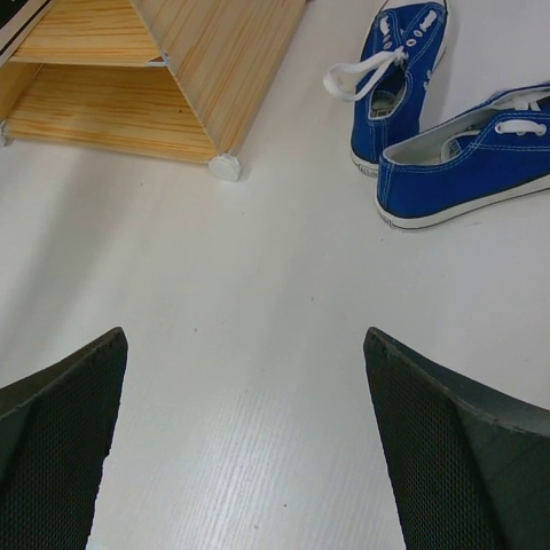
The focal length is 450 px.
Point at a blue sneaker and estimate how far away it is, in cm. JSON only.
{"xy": [544, 136], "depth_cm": 37.0}
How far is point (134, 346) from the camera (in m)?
0.46
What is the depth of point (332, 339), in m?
0.40
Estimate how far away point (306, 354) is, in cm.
40.5
